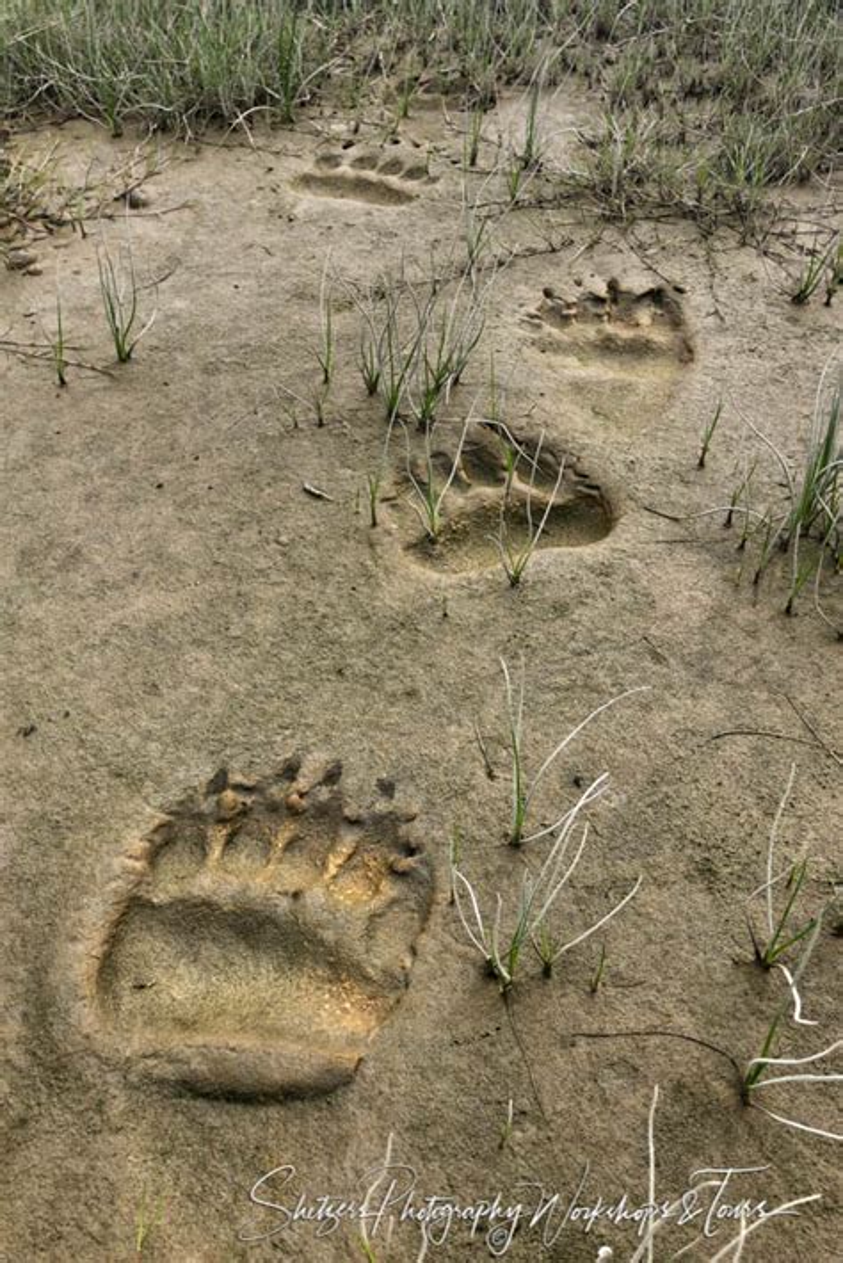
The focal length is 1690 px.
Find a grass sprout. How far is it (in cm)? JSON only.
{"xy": [786, 915], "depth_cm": 77.3}
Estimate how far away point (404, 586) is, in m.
0.973
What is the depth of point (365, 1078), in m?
0.745
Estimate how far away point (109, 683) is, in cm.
91.4
